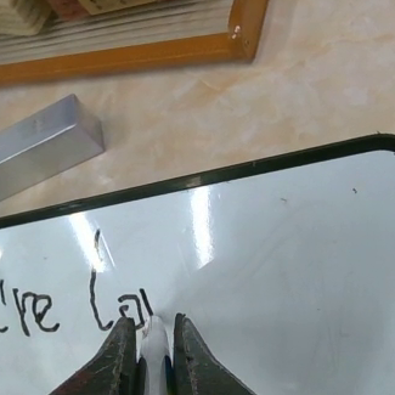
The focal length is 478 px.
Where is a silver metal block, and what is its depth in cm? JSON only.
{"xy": [20, 152], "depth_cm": 41.5}
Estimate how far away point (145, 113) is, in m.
0.424
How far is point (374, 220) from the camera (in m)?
0.172
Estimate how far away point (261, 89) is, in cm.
37.9
